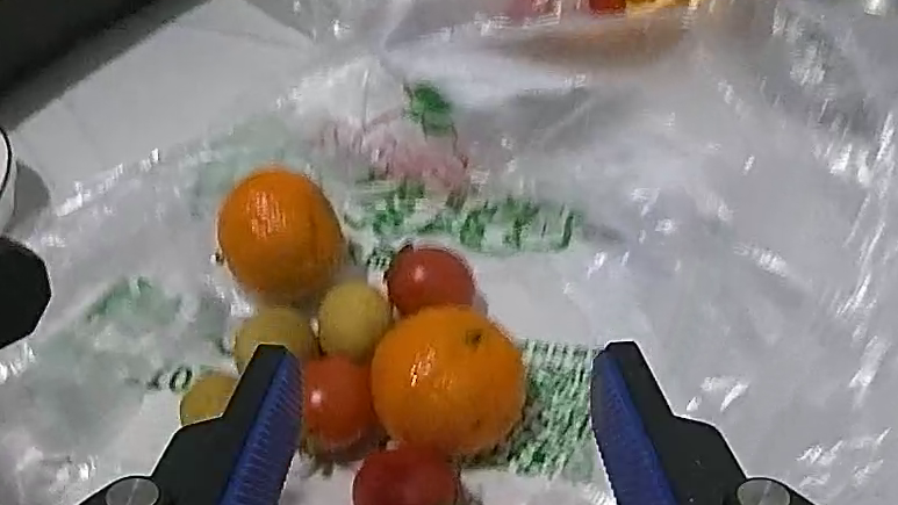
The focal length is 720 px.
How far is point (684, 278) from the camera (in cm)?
22.6
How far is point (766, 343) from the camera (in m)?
0.194
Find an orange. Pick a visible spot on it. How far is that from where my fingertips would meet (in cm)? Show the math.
Where the fingertips would meet: pixel (450, 367), depth ≈ 12.9 cm
Orange: pixel (445, 373), depth ≈ 17.1 cm
Forward = object depth - fingertip depth = 17.1 - 12.9 = 4.2 cm
Right of the fingertips ≈ -0.1 cm
Down from the fingertips ≈ 1.3 cm
Straight-line distance = √(forward² + right² + down²) = √(4.2² + (-0.1)² + 1.3²) = 4.4 cm
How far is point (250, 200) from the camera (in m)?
0.222
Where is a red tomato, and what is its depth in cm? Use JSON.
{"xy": [407, 493], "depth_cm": 15.4}
